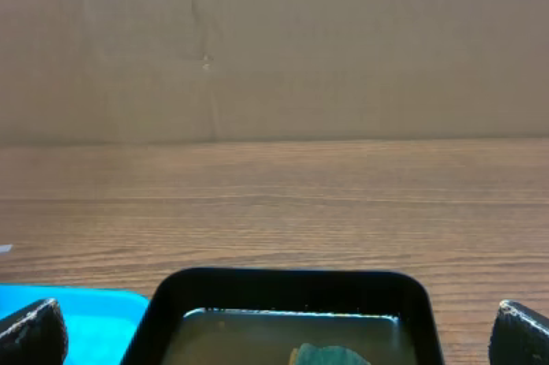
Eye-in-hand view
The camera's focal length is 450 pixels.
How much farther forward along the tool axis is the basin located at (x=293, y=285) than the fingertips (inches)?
7.4 inches

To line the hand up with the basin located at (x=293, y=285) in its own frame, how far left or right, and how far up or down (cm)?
Right: 1.2 centimeters; down: 14.7 centimeters

